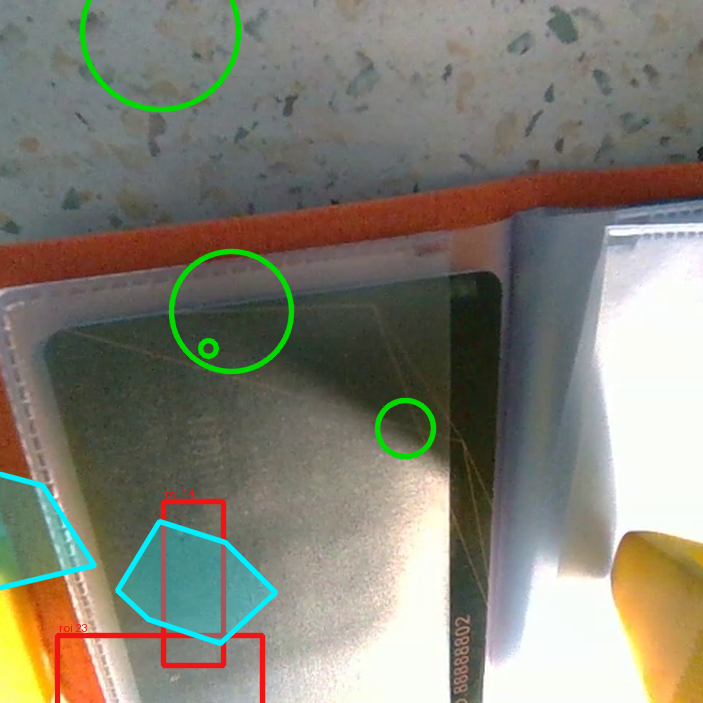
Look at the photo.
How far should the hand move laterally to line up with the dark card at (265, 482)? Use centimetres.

1.1 left

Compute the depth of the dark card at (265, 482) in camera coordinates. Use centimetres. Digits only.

7.9

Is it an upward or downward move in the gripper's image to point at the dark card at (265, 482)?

up

